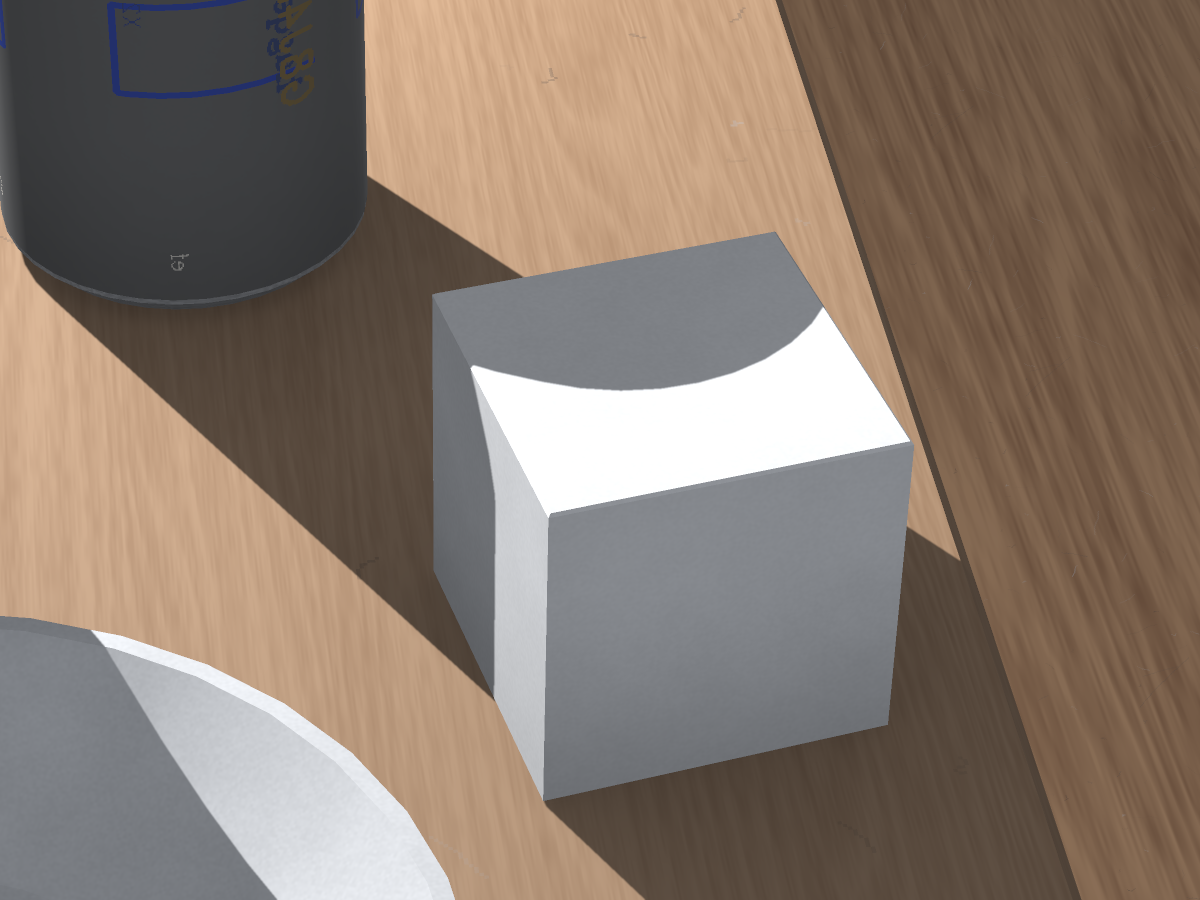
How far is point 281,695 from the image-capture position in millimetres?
596

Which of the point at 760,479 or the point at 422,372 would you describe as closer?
the point at 760,479

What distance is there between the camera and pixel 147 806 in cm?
55.8

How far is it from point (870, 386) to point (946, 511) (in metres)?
0.072

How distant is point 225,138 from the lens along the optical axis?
64.9 centimetres

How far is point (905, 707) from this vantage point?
1.958 feet

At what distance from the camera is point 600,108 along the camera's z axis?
2.386 ft

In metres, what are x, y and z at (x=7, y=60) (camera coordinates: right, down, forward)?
(-0.101, -0.067, 0.653)

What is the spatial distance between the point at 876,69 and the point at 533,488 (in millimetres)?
1961

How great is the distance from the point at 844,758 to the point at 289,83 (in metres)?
0.155

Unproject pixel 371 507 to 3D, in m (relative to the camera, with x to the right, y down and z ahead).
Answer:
(-0.038, 0.010, 0.632)

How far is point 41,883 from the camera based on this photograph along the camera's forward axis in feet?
1.823

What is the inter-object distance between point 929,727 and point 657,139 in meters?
0.167

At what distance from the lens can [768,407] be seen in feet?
1.850

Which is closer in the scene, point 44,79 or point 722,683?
point 722,683

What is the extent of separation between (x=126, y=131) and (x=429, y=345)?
0.214ft

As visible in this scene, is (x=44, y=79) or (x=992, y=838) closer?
(x=992, y=838)

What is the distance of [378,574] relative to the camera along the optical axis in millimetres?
619

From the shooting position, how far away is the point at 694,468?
0.552 meters

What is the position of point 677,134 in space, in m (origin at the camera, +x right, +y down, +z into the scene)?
(0.015, -0.059, 0.721)

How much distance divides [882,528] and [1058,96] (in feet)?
6.329
